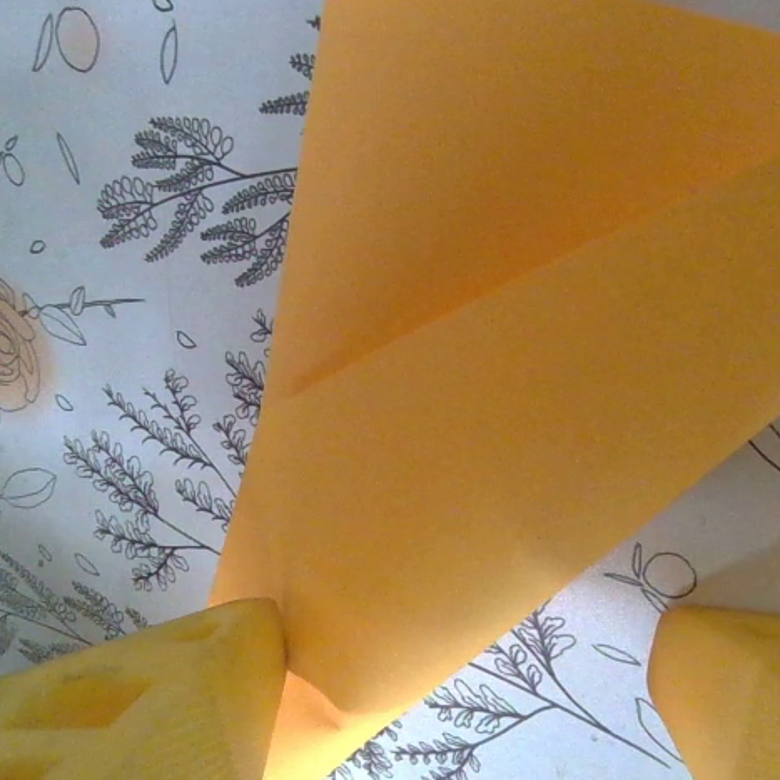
Centering the claw on the yellow-orange paper sheet at (565, 177) means moving it 0.3in to the right and 2.4in up.
From the viewpoint of this photo, the yellow-orange paper sheet at (565, 177) is 3.0in away.
